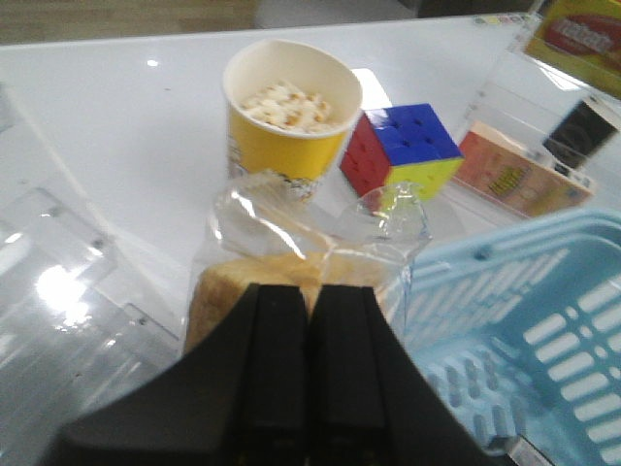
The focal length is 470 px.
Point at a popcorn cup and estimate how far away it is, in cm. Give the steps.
Pixel: (301, 157)
Edge pixels: (226, 97), (350, 135)
Size in the image = √((350 - 226)² + (135 - 97)²) = 130 px
True size ≈ 10.4 cm
Depth = focal length × true size / size in the image = 470 × 10.4 / 130 = 37.6 cm
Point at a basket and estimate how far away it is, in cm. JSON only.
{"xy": [511, 332], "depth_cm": 47.5}
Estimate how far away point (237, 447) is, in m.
0.072
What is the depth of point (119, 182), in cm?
52.3
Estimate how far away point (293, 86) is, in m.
0.450
